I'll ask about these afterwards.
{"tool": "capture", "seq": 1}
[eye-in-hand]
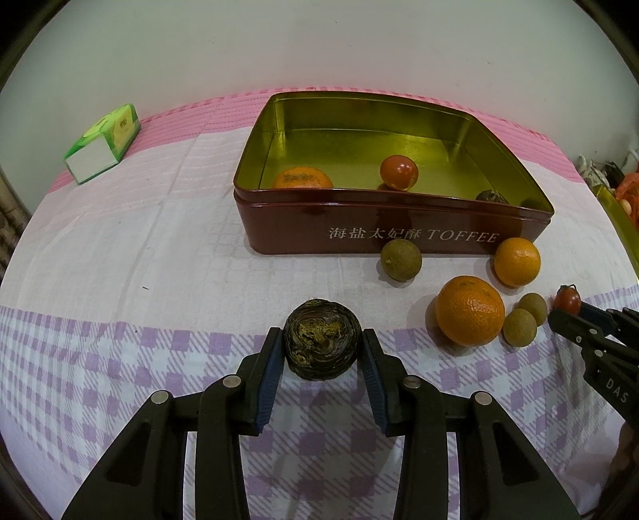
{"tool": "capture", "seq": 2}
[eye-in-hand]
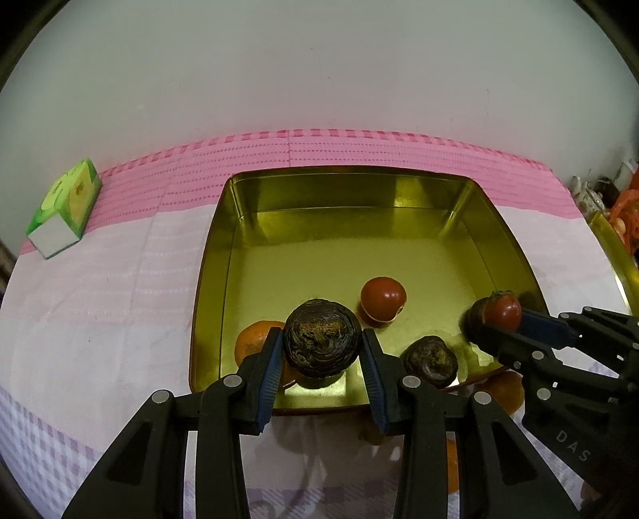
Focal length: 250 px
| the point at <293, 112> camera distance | 300 mm. |
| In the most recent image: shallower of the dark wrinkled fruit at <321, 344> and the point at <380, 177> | The dark wrinkled fruit at <321, 344>. |
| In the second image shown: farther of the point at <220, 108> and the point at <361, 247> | The point at <220, 108>. |
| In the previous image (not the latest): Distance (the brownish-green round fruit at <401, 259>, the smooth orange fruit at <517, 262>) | 87 mm. |
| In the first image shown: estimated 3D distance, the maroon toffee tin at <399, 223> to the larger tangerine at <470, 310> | 61 mm. |
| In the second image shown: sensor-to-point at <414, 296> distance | 182 mm. |
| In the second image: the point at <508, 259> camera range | 164 mm. |
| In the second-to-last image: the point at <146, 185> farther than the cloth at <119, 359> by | 93 mm. |
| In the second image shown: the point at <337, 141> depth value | 306 mm. |
